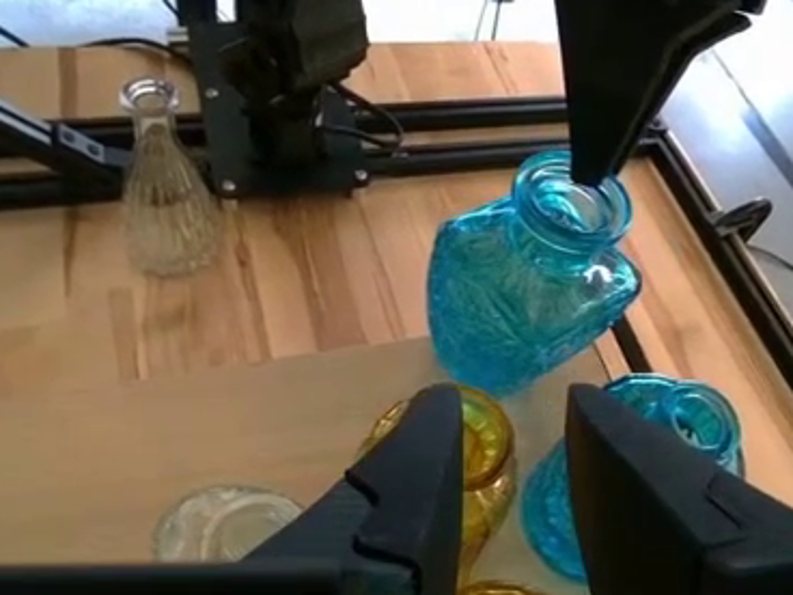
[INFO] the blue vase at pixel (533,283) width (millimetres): 72
